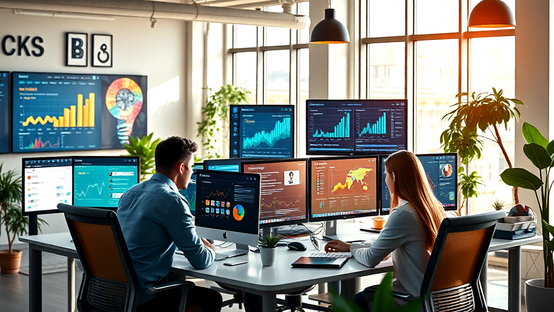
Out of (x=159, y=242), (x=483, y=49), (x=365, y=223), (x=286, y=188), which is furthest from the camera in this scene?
(x=483, y=49)

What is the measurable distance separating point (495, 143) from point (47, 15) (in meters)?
5.33

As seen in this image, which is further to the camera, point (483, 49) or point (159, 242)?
point (483, 49)

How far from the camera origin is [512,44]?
6.46 m

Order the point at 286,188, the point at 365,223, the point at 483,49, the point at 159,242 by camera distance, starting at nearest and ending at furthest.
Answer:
the point at 159,242 → the point at 286,188 → the point at 365,223 → the point at 483,49

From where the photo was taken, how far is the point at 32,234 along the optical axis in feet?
14.6

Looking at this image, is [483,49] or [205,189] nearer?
[205,189]

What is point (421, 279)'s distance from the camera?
323 centimetres

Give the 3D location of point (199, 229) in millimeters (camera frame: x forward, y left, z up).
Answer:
(3717, 441, -423)

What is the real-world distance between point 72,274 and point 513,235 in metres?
3.07

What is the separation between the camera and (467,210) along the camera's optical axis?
22.9ft

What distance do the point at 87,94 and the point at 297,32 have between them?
113 inches

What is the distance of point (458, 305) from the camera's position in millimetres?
3250

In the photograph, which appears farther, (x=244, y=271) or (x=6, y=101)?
(x=6, y=101)

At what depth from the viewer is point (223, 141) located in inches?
377

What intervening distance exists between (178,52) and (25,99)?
2353mm

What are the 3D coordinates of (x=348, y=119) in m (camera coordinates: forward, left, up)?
(5.62, -0.62, 0.31)

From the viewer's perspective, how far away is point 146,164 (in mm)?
8086

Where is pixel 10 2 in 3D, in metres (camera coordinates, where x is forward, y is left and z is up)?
(6.44, 2.65, 1.52)

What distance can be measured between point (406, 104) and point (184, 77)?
4.69 metres

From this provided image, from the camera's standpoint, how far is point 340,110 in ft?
18.5

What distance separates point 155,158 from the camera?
348cm

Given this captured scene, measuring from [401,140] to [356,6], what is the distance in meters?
2.80
